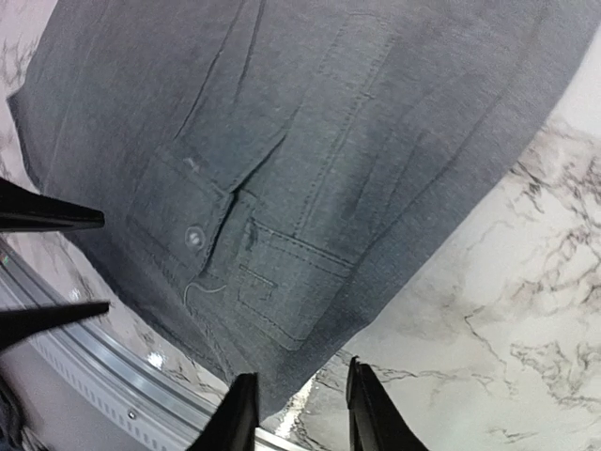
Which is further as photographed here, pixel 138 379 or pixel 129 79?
pixel 138 379

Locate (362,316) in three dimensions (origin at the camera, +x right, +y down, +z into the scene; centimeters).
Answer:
(3.2, 4.3, 14.2)

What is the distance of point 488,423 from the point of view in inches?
5.28

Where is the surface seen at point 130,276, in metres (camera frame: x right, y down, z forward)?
(-0.101, 0.033, 0.183)

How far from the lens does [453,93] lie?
113 mm

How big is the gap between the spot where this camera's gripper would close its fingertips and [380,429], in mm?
38

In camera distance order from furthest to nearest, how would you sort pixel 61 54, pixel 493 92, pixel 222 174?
pixel 61 54 > pixel 222 174 > pixel 493 92

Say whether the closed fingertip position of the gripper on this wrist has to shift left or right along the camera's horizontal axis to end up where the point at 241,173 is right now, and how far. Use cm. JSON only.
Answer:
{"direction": "left", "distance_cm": 2.5}

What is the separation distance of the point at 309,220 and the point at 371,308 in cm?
4.9

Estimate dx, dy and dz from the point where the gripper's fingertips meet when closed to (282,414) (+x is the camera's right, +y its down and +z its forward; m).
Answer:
(-0.008, 0.066, 0.082)

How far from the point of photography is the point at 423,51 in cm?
11.4

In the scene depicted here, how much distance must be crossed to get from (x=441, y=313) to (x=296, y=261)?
0.236 feet

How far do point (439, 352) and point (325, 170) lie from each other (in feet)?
0.338

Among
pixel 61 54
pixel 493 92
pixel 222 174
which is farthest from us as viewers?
pixel 61 54

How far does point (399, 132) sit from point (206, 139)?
0.092m

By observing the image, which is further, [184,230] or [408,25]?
[184,230]

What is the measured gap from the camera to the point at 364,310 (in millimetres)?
141

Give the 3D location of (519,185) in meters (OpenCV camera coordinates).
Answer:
(0.097, -0.016, 0.115)

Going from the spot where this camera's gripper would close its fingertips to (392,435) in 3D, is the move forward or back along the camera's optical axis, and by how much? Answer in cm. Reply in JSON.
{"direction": "back", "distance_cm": 3.5}

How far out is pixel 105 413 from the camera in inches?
10.10

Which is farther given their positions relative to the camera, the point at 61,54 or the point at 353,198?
the point at 61,54

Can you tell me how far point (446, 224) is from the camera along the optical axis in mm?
123

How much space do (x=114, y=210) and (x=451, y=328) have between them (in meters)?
0.203

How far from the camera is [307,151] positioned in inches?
5.38

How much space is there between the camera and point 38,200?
0.095 m

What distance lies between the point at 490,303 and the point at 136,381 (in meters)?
0.255

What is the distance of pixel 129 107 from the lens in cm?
17.1
